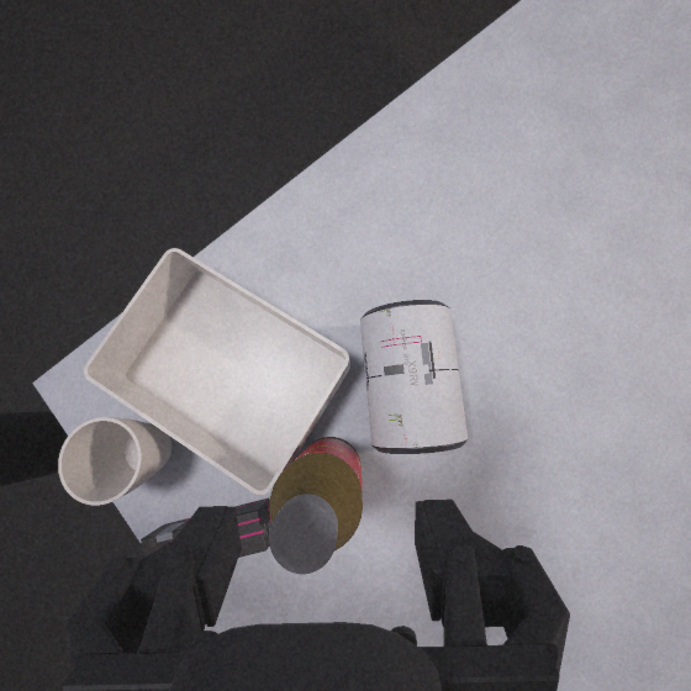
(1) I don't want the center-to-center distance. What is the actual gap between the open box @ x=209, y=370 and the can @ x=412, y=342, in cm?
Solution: 1.2 cm
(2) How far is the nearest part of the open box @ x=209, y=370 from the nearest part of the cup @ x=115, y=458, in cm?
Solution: 0.7 cm
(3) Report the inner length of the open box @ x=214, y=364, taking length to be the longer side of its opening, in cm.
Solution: 17.4 cm
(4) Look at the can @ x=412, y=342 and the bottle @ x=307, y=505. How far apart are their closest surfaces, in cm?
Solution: 1.6 cm
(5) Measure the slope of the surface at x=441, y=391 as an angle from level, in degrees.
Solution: 24°
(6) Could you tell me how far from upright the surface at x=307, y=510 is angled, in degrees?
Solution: 89°
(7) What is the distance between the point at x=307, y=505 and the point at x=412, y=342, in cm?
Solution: 13.7 cm
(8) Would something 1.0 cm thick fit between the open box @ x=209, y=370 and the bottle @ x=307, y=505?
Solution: no
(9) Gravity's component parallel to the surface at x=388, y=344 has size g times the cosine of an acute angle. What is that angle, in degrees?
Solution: 59°
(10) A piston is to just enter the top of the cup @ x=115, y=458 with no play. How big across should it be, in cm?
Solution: 5.7 cm
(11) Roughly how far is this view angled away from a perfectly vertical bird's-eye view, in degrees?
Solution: 9°
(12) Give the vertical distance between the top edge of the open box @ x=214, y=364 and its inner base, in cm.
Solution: 4.8 cm
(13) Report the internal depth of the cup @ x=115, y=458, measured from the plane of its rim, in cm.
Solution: 5.8 cm
